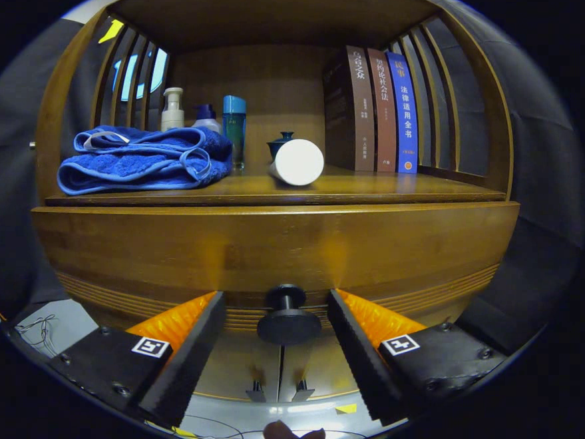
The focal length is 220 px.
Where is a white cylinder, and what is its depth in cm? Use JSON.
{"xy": [297, 162], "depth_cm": 17.2}
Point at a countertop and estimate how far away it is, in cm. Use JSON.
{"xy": [311, 189], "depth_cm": 16.3}
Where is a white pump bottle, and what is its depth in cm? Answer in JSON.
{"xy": [172, 109], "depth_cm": 34.6}
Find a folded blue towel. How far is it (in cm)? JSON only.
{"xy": [145, 159], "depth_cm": 17.5}
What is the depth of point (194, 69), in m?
0.425
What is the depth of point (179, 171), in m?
0.183
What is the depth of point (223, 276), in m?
0.143
